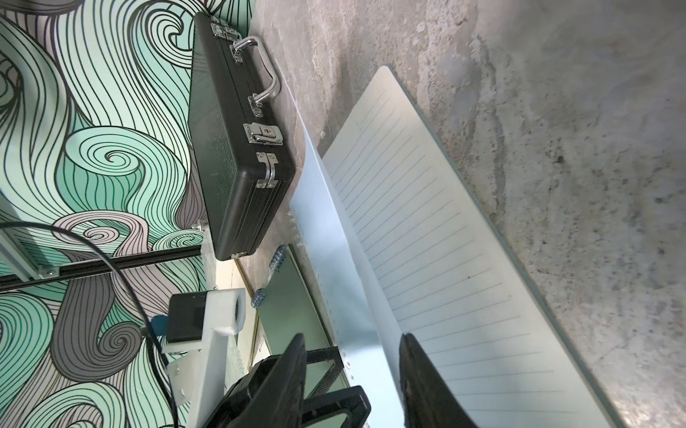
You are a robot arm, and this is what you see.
Prompt: Compute the distance along the gripper's forward axis from the finger tips to the lined off-white page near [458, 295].
Response: 2.0 inches

Prompt: Hey, is the hand aimed at the lined off-white page to within about 2 inches? Return a boolean.
Response: false

